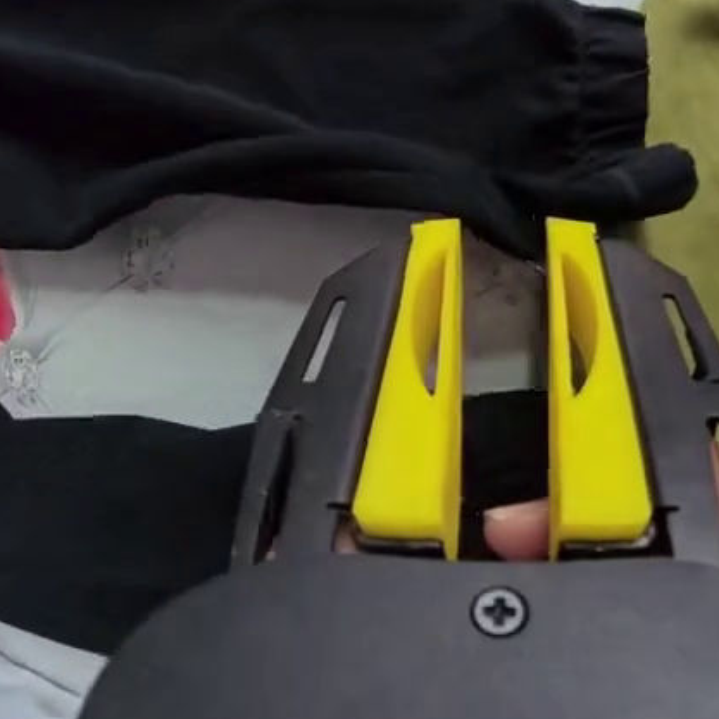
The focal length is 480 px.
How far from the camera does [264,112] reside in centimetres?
21.6

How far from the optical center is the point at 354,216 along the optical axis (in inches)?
9.19

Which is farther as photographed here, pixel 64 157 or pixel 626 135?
pixel 64 157

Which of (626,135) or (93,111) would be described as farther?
(93,111)

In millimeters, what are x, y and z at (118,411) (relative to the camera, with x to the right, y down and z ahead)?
(-139, 34, 270)

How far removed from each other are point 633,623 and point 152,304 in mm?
262

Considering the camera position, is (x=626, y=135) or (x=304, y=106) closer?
(x=626, y=135)

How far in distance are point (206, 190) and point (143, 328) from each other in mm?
84

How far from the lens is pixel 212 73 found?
23.2 centimetres

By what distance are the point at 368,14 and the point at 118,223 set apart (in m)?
0.180

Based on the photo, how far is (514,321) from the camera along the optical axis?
229 millimetres

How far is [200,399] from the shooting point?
0.261 meters

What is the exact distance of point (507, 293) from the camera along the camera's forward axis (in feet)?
0.745

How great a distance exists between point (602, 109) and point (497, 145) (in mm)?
54

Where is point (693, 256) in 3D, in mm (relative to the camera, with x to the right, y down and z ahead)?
(167, -45, 198)

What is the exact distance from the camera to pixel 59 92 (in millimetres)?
221

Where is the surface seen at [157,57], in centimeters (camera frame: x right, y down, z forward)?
(-12.7, -16.1, 23.5)

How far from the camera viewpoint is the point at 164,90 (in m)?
0.217

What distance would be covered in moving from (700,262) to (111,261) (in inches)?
12.59

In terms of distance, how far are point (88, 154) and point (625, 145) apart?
0.289 metres

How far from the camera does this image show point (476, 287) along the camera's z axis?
0.750ft
